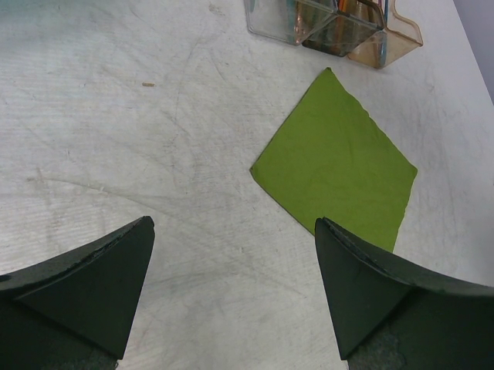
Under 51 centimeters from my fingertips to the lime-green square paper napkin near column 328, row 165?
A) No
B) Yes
B
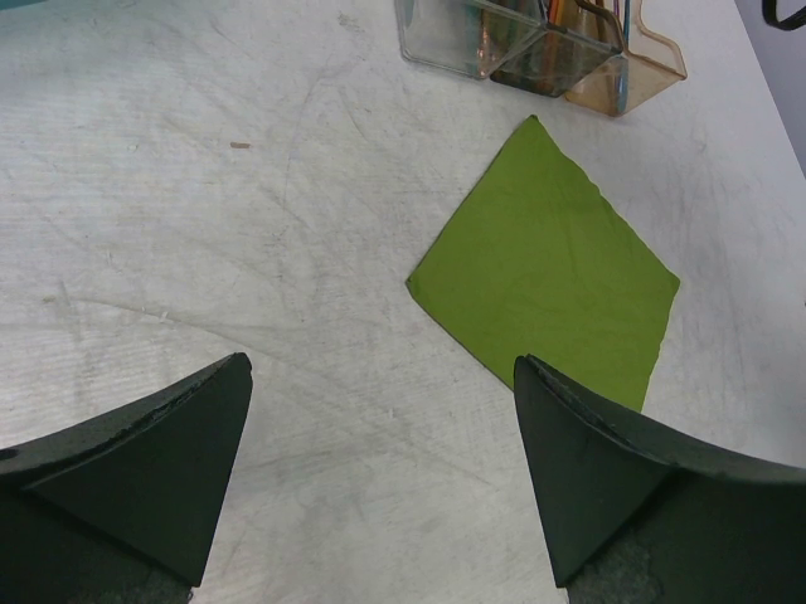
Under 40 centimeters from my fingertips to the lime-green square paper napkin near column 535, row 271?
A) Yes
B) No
A
